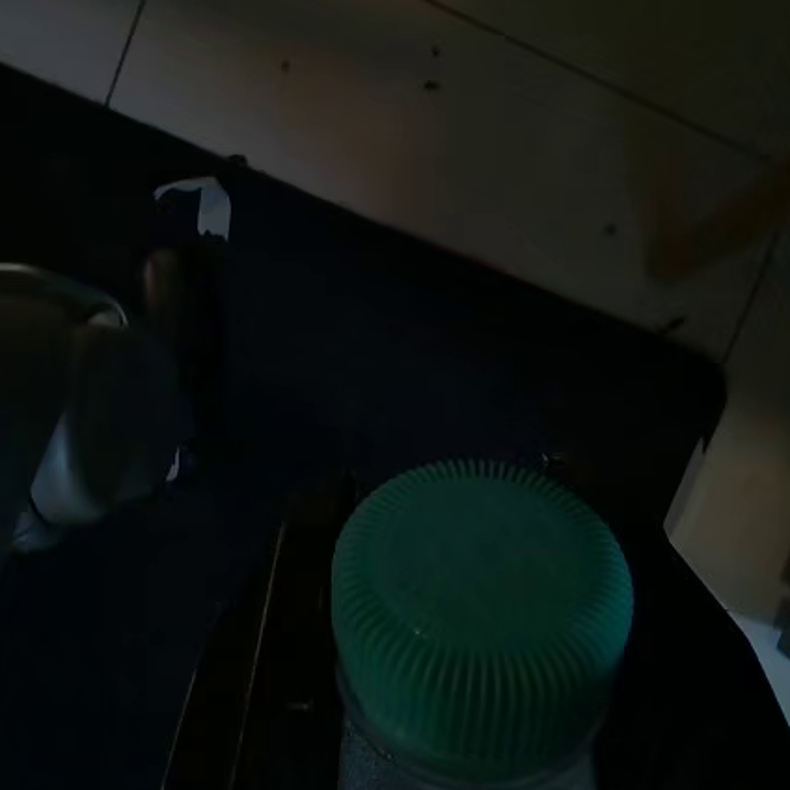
To fit around the green cap at pixel (479, 617), the fingers should spread 2.5 cm.
